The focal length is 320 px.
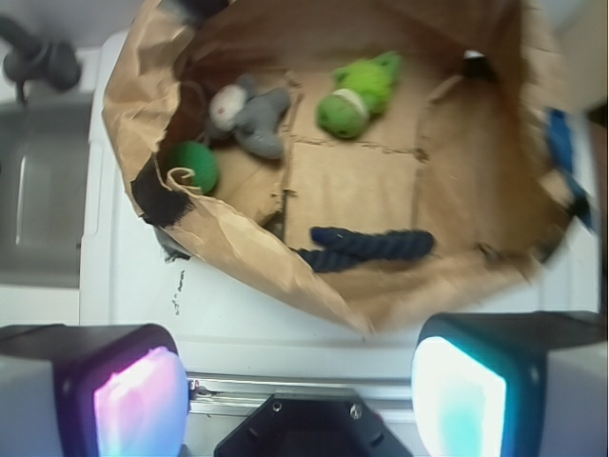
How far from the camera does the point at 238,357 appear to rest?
0.813ft

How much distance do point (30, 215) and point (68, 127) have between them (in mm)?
115

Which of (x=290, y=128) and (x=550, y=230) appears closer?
(x=550, y=230)

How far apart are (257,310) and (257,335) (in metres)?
0.020

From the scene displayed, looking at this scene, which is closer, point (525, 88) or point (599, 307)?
point (525, 88)

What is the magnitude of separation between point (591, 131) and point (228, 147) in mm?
327

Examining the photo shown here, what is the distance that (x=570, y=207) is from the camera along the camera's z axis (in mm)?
132

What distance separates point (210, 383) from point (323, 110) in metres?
0.230

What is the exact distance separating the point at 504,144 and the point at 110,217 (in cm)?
32.4

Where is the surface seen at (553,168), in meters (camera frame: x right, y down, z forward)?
(0.133, -0.033, 0.147)

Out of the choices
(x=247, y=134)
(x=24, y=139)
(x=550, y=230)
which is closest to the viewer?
(x=550, y=230)

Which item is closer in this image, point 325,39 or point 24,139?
point 325,39

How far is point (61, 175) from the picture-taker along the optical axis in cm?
34.2

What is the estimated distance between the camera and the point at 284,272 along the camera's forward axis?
129 mm

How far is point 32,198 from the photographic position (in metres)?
0.342

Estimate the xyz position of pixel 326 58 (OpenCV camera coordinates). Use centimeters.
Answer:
(3.1, -14.6, 25.8)

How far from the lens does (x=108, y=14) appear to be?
0.823 ft

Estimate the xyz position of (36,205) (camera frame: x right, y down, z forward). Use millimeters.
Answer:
(-291, -32, 342)

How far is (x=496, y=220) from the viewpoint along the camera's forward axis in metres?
0.239

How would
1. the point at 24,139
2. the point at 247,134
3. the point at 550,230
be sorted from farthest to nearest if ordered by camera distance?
1. the point at 24,139
2. the point at 247,134
3. the point at 550,230

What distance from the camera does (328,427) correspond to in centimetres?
23.1

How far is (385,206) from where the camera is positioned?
0.815 ft

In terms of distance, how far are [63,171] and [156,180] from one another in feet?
0.965
